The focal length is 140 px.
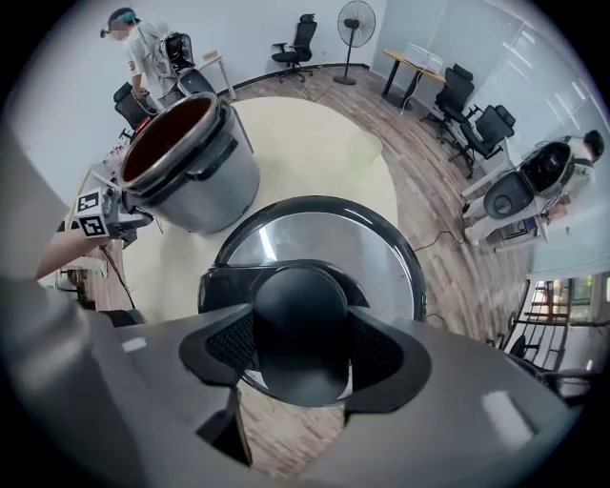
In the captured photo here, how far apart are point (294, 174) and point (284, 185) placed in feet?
0.136

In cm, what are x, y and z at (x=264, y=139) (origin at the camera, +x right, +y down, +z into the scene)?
(-13.1, -33.1, 41.4)

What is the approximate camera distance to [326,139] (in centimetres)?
40.4

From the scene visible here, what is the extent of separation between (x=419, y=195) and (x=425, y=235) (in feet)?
1.372

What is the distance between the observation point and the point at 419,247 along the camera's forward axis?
1.083m

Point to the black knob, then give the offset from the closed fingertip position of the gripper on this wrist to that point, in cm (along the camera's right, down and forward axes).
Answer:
(299,306), offset (0.4, -0.8, -1.5)

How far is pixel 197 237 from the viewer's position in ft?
1.113

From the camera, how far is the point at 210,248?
331 millimetres

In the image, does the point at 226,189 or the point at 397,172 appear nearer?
the point at 226,189

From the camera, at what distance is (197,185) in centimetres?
17.8

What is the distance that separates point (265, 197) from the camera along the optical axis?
358 mm

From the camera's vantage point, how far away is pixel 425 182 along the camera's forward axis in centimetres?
122.5

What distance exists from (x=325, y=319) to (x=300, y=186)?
335 mm

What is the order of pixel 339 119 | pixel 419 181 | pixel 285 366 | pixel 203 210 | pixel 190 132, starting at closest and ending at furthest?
pixel 285 366 → pixel 190 132 → pixel 203 210 → pixel 339 119 → pixel 419 181

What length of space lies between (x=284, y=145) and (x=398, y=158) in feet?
5.031

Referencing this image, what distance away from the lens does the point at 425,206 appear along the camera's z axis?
1165 mm

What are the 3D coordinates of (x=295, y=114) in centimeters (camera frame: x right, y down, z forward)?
(-3.0, -47.0, 44.4)

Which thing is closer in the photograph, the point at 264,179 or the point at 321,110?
the point at 264,179
